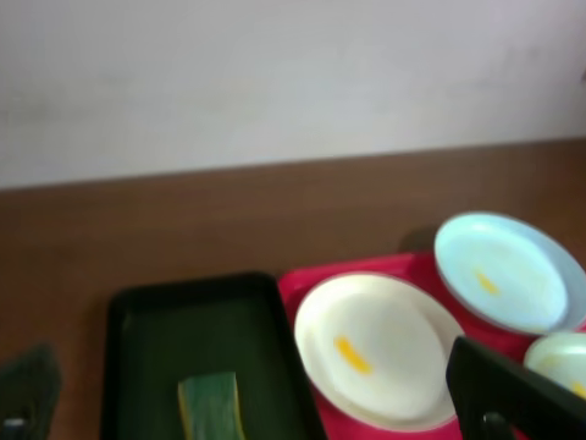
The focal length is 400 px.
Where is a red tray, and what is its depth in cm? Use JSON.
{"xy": [408, 267], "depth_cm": 53.4}
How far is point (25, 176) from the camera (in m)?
0.65
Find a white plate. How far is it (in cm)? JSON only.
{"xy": [379, 331], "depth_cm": 45.6}
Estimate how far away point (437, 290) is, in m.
0.51
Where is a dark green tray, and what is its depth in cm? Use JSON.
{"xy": [204, 325], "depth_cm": 45.6}
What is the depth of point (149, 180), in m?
0.68
